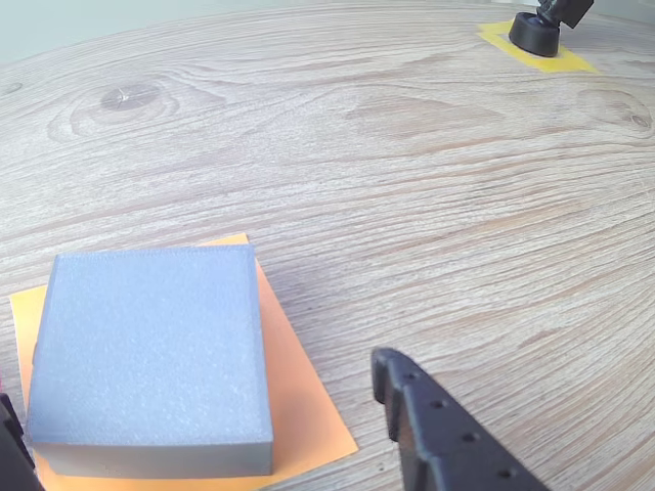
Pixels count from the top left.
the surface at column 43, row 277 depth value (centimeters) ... 27.2
